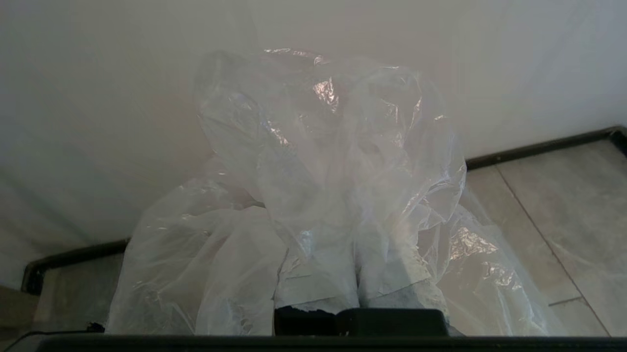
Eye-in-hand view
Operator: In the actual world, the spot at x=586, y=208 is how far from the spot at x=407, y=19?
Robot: About 714 mm.
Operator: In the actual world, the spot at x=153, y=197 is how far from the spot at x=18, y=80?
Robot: About 315 mm.
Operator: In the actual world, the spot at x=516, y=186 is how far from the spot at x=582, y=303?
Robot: About 301 mm.
